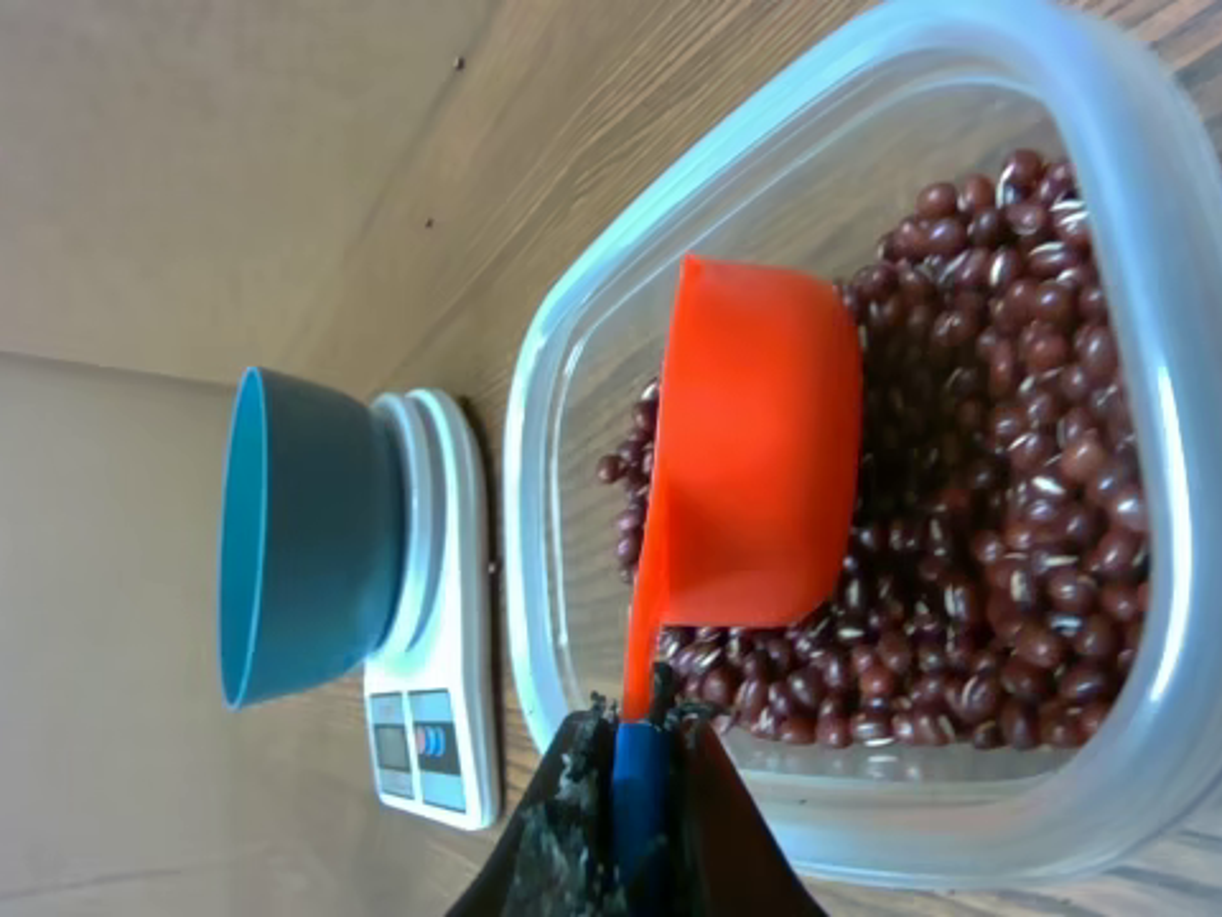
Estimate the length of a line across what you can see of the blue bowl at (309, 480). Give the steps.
Physical size ≈ 14.0 cm
Edge pixels: (310, 383), (310, 686)
Size in the image = 686 − 383 = 303 px
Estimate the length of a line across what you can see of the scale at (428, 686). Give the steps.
Physical size ≈ 21.2 cm
Edge pixels: (416, 390), (435, 818)
Size in the image = √((435 − 416)² + (818 − 390)²) = 428 px
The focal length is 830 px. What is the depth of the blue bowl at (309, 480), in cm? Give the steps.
Depth = focal length × physical size ÷ size in the image = 830 × 14.0 ÷ 303 = 38.3 cm
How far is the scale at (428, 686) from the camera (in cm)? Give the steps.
Depth = focal length × physical size ÷ size in the image = 830 × 21.2 ÷ 428 = 41.1 cm
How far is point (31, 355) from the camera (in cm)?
94.3
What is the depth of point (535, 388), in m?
0.201
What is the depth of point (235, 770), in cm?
102.3
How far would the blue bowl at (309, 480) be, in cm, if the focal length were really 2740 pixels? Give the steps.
Depth = focal length × physical size ÷ size in the image = 2740 × 14.0 ÷ 303 = 126.6 cm
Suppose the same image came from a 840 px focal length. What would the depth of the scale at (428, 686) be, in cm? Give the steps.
Depth = focal length × physical size ÷ size in the image = 840 × 21.2 ÷ 428 = 41.6 cm
